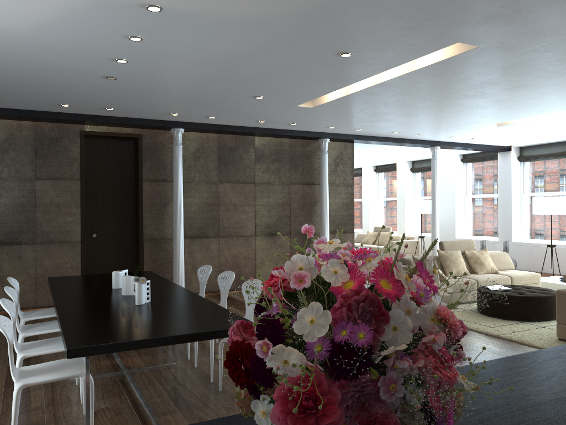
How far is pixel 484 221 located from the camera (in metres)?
13.1

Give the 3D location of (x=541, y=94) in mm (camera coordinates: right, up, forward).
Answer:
(3412, 1551, 6473)

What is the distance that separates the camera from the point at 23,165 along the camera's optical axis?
7.53 meters

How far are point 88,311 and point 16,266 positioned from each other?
448 centimetres

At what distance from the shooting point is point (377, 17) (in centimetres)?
380

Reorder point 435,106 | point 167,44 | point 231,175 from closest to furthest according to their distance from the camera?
point 167,44 < point 435,106 < point 231,175

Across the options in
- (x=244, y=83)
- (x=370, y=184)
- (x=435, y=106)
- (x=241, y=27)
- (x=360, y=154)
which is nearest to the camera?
(x=241, y=27)

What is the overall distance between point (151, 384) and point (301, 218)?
588cm

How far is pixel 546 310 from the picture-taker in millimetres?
6391

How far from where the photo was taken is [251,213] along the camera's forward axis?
9.29 m

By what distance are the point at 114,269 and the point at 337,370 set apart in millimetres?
8101

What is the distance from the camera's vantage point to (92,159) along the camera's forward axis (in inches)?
323

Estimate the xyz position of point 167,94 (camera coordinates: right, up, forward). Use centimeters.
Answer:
(-149, 151, 631)

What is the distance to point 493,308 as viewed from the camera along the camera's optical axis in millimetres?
6625

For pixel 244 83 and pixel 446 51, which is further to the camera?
pixel 244 83

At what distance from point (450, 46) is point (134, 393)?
432 centimetres

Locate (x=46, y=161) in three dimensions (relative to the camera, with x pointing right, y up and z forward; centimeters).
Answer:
(-371, 80, 768)

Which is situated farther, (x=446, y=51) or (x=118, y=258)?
(x=118, y=258)

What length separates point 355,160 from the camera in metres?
15.2

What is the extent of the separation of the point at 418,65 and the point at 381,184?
1196 cm

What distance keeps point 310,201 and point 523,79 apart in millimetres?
4932

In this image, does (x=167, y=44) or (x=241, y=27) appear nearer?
(x=241, y=27)

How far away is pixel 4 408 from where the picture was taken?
12.4 feet
